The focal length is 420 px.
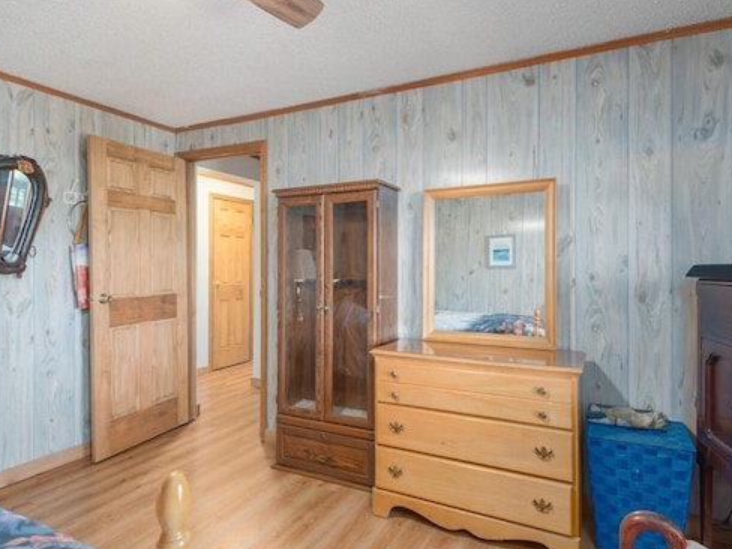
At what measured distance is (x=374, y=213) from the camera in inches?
95.1

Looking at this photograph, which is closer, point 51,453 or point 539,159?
point 539,159

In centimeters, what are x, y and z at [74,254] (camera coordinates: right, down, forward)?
(-195, -14, 295)

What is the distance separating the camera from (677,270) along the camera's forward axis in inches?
77.9

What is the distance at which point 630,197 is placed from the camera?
207 centimetres

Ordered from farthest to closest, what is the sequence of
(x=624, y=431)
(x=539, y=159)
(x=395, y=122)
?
1. (x=395, y=122)
2. (x=539, y=159)
3. (x=624, y=431)

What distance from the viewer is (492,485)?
1901 millimetres

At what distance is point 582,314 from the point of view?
7.12 ft

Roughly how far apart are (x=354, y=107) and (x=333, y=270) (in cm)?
114

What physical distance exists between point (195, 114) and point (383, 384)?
2.48 metres

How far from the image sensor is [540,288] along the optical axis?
2.22 meters

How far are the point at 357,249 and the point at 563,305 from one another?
46.8 inches

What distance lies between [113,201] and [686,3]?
3.45m

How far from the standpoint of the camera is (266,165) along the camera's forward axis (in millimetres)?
3203

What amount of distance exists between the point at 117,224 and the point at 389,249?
76.4 inches

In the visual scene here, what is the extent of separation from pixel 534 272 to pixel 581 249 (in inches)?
10.3

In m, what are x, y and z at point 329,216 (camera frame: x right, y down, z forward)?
(-0.21, -0.35, 2.54)

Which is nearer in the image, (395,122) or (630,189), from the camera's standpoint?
(630,189)

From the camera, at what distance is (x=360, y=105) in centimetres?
281

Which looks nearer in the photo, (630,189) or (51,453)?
(630,189)

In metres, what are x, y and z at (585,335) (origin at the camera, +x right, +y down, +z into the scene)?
(1.16, 0.32, 2.17)

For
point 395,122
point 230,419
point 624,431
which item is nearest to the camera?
point 624,431

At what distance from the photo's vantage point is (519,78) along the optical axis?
2.31 m
